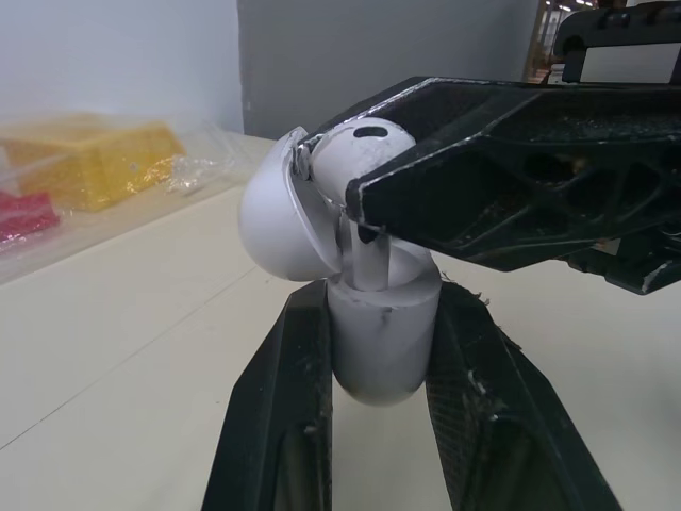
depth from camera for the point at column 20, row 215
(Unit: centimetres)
38.8 cm
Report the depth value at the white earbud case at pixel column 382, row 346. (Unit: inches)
2.8 in
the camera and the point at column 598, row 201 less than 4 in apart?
yes
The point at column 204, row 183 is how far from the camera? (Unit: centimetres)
50.2 cm
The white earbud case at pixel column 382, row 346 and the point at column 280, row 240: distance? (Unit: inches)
1.0 in
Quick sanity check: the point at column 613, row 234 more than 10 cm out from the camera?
no
